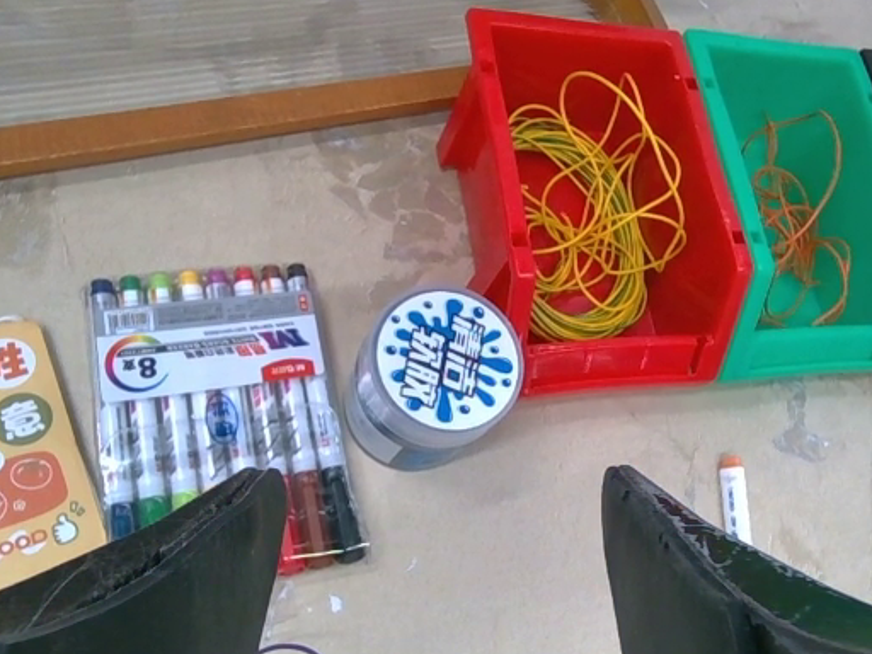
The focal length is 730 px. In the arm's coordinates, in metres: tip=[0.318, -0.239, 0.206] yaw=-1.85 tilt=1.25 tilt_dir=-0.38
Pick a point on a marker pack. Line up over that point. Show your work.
Marker pack: pixel (215, 404)
Spot straight below the gripper: (330, 582)
Offset right in the image ≈ -0.056 m
Offset up in the image ≈ 0.069 m
Image right, in the arm's axes = (cos(yaw), sin(yaw)) = (cos(-1.85), sin(-1.85)) = (-0.276, -0.961)
Image up, in the arm's axes = (-sin(yaw), cos(yaw)) = (0.961, -0.276)
Move = offset right × image right + offset up × image up = -0.056 × (-0.276, -0.961) + 0.069 × (0.961, -0.276) = (0.082, 0.035) m
Target = tip + move = (0.318, -0.239) + (0.082, 0.035) = (0.400, -0.204) m
Distance to move = √(0.082² + 0.035²) = 0.089 m
Lined up before the move (within 0.02 m)? 0.089 ≥ 0.02, so no
